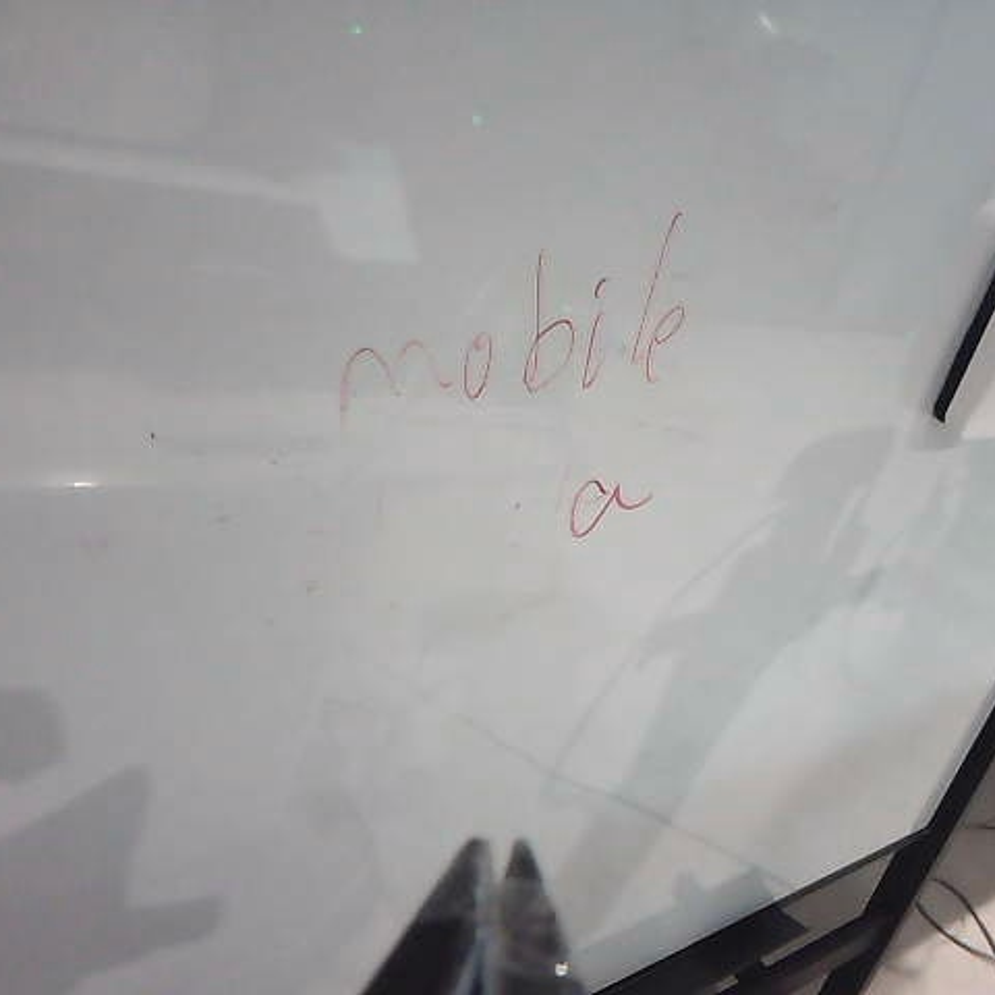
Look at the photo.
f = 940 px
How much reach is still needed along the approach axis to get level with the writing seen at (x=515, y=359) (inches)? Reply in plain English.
Depth-wise, along the approach, the writing seen at (x=515, y=359) lies in front of the fingers by 11.3 in.
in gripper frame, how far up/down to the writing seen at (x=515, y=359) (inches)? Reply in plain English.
In the end effector's frame, the vertical correction needed to align with the writing seen at (x=515, y=359) is 2.1 in down.
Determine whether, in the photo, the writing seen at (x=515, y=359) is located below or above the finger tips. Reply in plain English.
The writing seen at (x=515, y=359) appears above the finger tips in the photo.
